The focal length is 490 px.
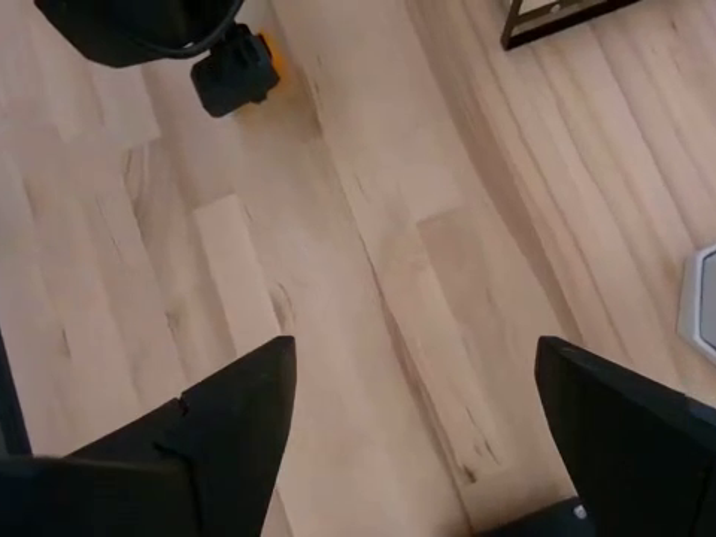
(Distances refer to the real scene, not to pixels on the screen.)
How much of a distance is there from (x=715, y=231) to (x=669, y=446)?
417 mm

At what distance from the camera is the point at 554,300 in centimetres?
39.6

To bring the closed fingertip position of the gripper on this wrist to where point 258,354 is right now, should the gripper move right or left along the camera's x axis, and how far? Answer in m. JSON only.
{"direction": "left", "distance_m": 0.034}

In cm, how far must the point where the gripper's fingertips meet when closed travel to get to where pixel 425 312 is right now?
30.1

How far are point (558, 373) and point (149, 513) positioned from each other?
76 mm

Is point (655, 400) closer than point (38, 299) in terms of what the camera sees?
Yes

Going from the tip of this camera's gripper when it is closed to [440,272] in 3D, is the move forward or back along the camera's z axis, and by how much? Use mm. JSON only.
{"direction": "forward", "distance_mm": 301}

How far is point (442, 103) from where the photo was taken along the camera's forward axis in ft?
1.41

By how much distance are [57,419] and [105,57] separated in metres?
0.32

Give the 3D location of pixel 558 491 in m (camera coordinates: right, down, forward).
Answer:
(0.161, 0.178, 0.378)

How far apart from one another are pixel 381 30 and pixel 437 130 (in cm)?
11.0

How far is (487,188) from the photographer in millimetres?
414

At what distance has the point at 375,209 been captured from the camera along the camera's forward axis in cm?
42.2

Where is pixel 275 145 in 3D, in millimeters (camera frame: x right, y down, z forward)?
(-74, -111, 440)

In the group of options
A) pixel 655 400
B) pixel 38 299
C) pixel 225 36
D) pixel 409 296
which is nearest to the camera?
pixel 655 400

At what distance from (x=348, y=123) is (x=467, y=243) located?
152 mm

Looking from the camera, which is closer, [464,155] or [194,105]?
[464,155]

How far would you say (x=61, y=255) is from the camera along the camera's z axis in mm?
449

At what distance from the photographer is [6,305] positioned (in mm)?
449

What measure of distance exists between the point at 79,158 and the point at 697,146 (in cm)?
55.2

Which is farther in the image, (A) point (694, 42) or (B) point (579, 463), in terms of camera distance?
(A) point (694, 42)

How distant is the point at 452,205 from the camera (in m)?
0.41

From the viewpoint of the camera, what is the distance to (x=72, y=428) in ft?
1.40

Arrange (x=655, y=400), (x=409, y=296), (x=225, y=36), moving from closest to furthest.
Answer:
1. (x=655, y=400)
2. (x=225, y=36)
3. (x=409, y=296)

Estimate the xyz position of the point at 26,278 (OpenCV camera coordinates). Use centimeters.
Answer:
(-30.2, 0.9, 45.0)

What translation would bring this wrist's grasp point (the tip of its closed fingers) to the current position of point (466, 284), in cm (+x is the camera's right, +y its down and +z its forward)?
(7.7, -0.6, 29.7)

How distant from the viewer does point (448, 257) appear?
0.41 m
